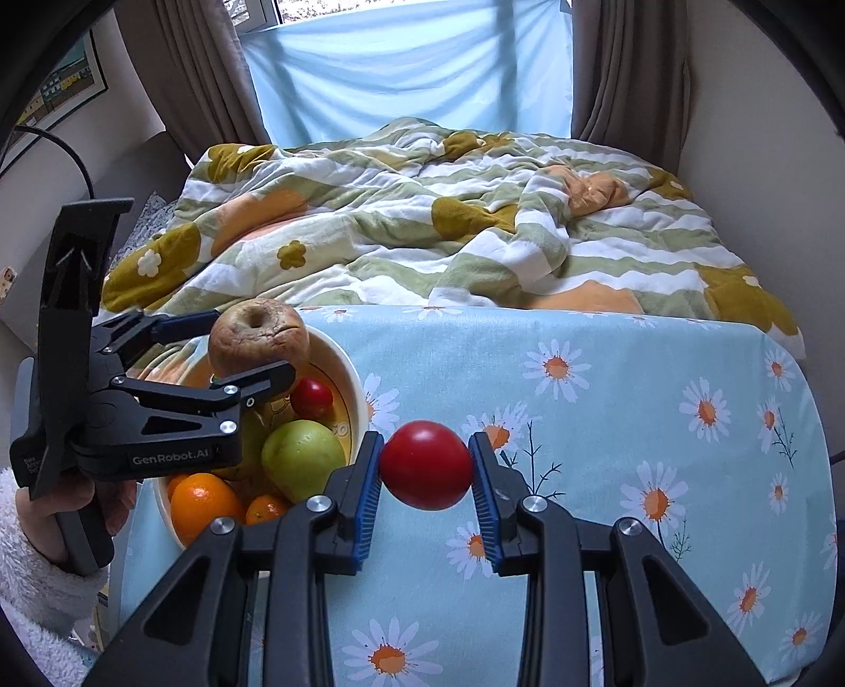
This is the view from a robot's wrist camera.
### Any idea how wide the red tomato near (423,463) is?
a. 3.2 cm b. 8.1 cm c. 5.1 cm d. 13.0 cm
a.

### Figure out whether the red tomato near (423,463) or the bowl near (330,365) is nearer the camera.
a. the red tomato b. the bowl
a.

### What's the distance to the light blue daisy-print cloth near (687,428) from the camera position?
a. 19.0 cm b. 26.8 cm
a.

